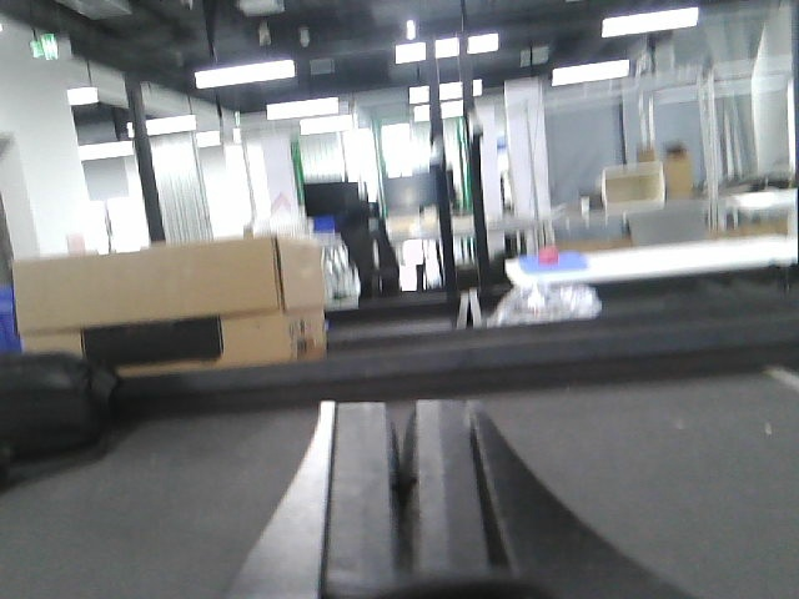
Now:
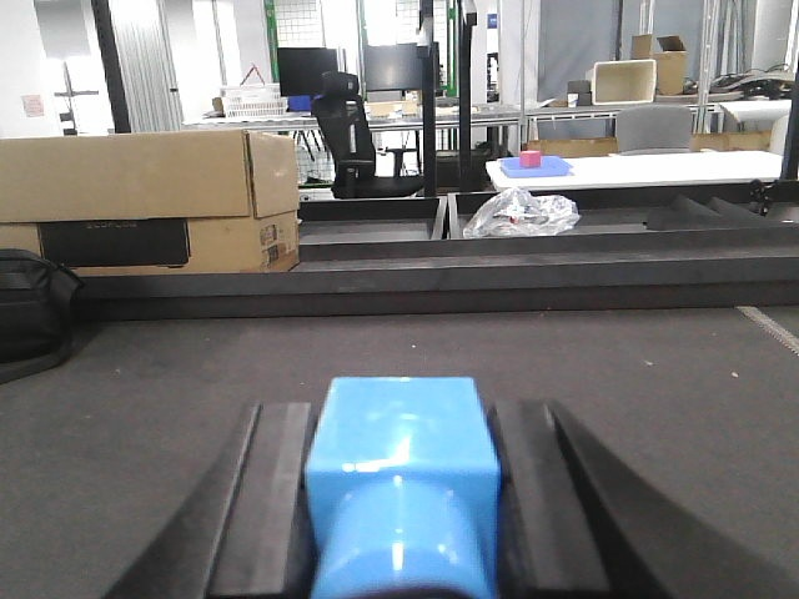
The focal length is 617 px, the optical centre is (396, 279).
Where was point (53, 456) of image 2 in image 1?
[91, 538]
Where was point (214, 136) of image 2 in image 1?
[245, 243]
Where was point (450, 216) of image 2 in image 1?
[472, 311]
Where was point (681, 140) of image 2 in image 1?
[696, 233]
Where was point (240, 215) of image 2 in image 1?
[270, 310]
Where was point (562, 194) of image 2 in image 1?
[581, 284]
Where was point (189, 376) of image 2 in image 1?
[222, 462]
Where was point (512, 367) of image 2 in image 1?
[541, 435]
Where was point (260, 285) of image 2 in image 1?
[290, 374]
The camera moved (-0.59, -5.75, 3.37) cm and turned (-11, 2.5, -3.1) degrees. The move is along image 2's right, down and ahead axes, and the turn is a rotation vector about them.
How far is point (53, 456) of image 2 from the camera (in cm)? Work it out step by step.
In image 1: (91, 538)
Lens distortion: small
Without the rotation = (91, 538) rotated by (11, -2.5, 3.1) degrees = (65, 395)
Parallax in y = 395 − 456 = -61 px
Pixels from centre = 395 − 279 = 116 px
Depth = (focal length × move down − pixels from centre × move ahead) ÷ parallax = (617 × (-5.75) − 116 × 3.37) ÷ (-61) = (-3547.75 − 390.92) ÷ (-61) = -3938.67 ÷ (-61) = 64.6 cm
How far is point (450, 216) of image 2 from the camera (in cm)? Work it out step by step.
In image 1: (472, 311)
Lens distortion: small
Without the rotation = (472, 311) rotated by (11, -2.5, 3.1) degrees = (447, 195)
Parallax in y = 195 − 216 = -21 px
Pixels from centre = 195 − 279 = -84 px
Depth = (focal length × move down − pixels from centre × move ahead) ÷ parallax = (617 × (-5.75) − (-84) × 3.37) ÷ (-21) = (-3547.75 − (-283.08)) ÷ (-21) = -3264.67 ÷ (-21) = 155.5 cm
